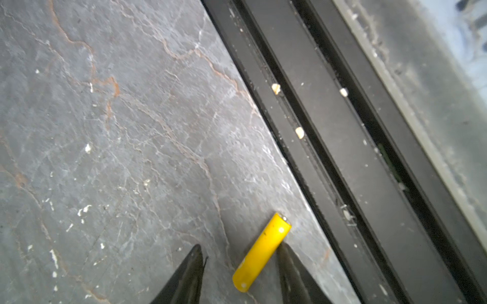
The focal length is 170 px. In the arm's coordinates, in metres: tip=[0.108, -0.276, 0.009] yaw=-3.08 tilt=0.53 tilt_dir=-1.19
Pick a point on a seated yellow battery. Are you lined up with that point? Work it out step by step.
Seated yellow battery: at (271, 238)
Spot straight below the gripper: (241, 247)
Offset right in the picture ~ 0.018 m
Offset up in the picture ~ 0.008 m
Picture right, in the arm's axes = (cos(yaw), sin(yaw)) = (cos(-3.08), sin(-3.08)) = (-0.998, -0.062)
Picture up, in the arm's axes = (-sin(yaw), cos(yaw)) = (0.062, -0.998)
Move = offset right * picture right + offset up * picture up = 0.018 * (-0.998, -0.062) + 0.008 * (0.062, -0.998) = (-0.017, -0.009) m
New position = tip + move = (0.108, -0.276) + (-0.017, -0.009) = (0.091, -0.285) m
Distance to move = sqrt((-0.017)**2 + (-0.009)**2) = 0.019 m
Lined up (within 0.02 m)? 0.019 < 0.02, so yes
